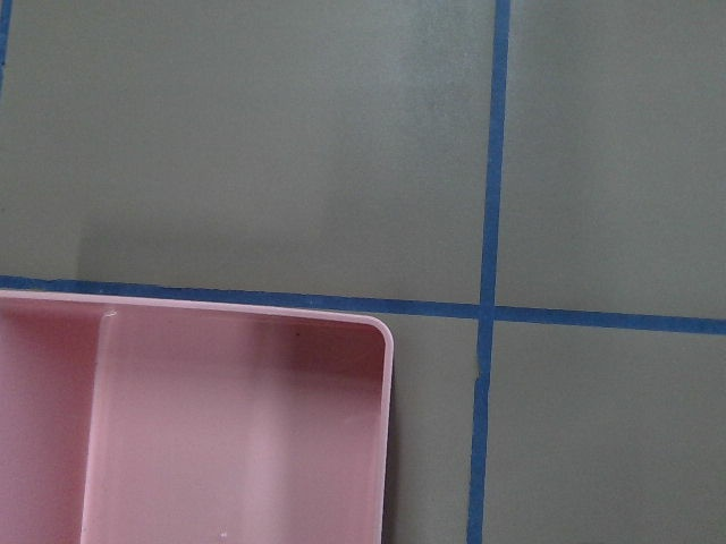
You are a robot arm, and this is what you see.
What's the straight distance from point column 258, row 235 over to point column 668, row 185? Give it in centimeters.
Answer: 29.0 centimeters
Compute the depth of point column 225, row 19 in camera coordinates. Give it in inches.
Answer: 16.0 inches
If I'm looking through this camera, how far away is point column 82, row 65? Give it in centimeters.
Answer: 42.2 centimeters
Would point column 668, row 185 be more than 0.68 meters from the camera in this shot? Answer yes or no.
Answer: no
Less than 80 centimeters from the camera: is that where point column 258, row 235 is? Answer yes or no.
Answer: yes
